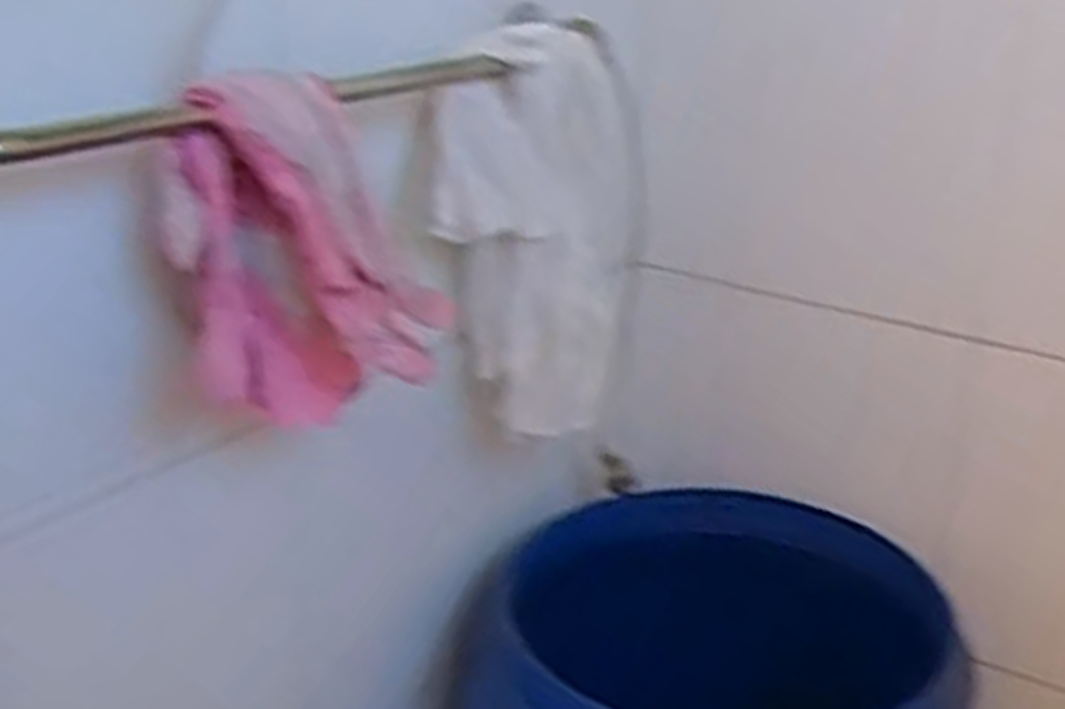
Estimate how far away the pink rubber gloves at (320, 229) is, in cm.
79.3
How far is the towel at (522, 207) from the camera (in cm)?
105.2
